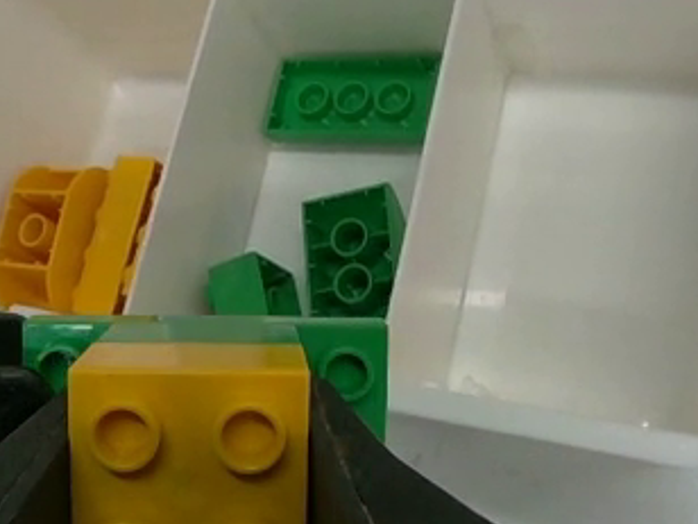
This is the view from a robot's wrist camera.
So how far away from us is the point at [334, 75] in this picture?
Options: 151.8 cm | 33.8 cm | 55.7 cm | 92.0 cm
33.8 cm
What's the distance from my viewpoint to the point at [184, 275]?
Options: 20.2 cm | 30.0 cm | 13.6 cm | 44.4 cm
30.0 cm
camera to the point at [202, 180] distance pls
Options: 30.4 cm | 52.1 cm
30.4 cm
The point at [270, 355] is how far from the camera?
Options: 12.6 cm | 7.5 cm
12.6 cm
